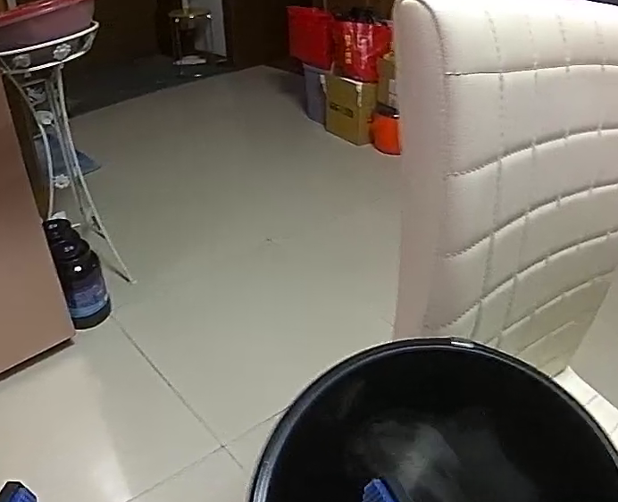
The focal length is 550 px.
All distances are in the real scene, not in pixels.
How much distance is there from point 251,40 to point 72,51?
7.907 feet

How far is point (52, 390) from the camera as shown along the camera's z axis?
1223 millimetres

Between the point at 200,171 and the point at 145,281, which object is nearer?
the point at 145,281

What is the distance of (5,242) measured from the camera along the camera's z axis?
1.100m

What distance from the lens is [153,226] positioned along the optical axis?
188.0cm

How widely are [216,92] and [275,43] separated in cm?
71.0

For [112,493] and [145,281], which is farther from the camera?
[145,281]

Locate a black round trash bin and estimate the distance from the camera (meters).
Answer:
[594, 450], 0.270 meters

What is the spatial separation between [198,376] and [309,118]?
1818 millimetres

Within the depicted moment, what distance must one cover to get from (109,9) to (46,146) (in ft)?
8.620

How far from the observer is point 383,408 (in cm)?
30.0

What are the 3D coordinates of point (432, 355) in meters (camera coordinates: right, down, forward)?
(0.068, 0.054, 0.291)

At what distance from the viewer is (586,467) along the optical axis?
273mm

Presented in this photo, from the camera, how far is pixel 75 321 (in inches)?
54.96

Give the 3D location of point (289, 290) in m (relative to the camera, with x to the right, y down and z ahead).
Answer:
(-0.056, 0.115, 1.600)

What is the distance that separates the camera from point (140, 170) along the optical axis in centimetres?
227.0

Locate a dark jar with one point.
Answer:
(80,280)

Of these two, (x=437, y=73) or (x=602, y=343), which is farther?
(x=602, y=343)

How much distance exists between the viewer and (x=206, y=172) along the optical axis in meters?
2.249
